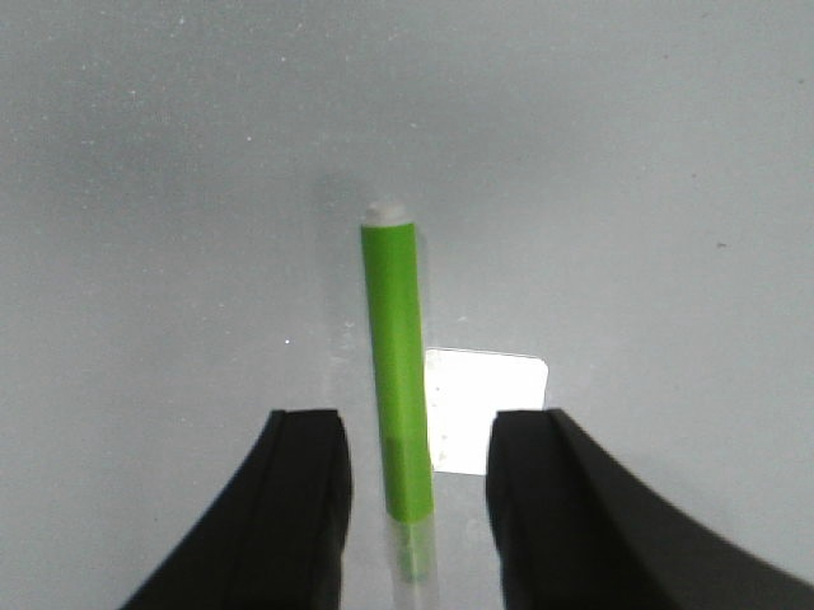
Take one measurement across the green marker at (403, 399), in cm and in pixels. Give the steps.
Actual size ≈ 1.4 cm
Endpoints: (378, 401), (423, 398)
Apparent size = √((423 - 378)² + (401 - 398)²) = 45 px
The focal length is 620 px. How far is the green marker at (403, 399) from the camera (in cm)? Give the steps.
Distance from the camera = focal length · actual size / apparent size = 620 · 1.4 / 45 = 19.3 cm
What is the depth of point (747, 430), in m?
0.209
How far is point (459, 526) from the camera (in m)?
0.213
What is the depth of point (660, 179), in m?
0.191
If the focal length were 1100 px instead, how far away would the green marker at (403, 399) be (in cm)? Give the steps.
Distance from the camera = focal length · actual size / apparent size = 1100 · 1.4 / 45 = 34.2 cm
